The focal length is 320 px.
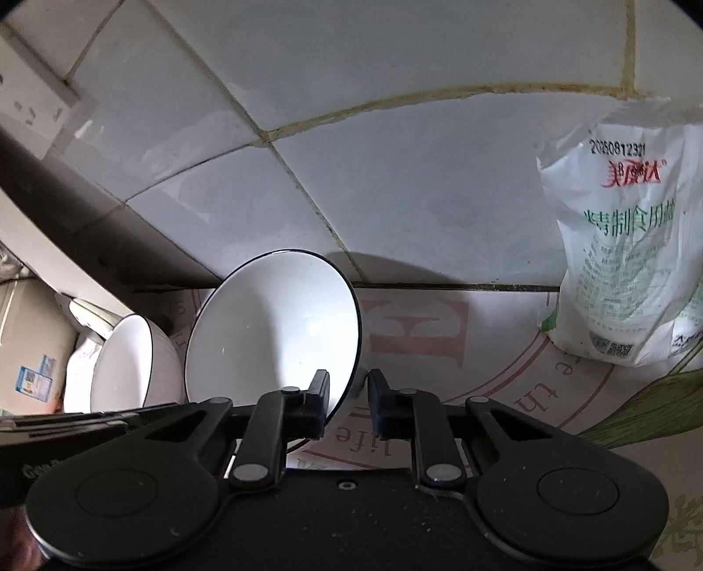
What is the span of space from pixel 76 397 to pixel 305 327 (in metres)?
0.44

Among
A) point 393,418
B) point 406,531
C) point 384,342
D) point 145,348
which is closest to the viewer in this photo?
point 406,531

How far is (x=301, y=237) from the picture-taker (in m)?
0.20

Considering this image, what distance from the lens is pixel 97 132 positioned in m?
0.13

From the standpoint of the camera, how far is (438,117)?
4.06 inches

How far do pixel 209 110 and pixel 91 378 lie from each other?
420mm

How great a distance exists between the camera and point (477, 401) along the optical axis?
3.55 inches

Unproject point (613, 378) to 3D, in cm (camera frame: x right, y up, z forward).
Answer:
(14.8, -4.1, 13.4)

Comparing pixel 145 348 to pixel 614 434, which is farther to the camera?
pixel 145 348

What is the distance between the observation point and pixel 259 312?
0.624ft

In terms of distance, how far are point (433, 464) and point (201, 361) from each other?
15.3 cm

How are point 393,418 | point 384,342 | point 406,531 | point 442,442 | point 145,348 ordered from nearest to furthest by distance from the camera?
point 406,531
point 442,442
point 393,418
point 384,342
point 145,348

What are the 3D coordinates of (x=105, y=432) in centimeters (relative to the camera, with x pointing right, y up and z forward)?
(-8.4, -4.4, 8.5)

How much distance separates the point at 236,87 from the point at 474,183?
0.356 ft

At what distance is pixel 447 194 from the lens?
14.0cm

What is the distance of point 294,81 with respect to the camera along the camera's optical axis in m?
0.10

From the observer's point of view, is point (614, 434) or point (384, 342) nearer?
point (614, 434)

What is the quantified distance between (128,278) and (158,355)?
18.8 cm

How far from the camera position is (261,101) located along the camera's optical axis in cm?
11.1

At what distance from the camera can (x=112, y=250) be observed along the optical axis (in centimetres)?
27.5

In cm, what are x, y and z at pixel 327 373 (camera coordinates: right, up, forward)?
(-0.8, -2.8, 13.2)

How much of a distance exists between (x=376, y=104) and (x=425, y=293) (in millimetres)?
131

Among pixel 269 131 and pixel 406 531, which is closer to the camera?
pixel 406 531
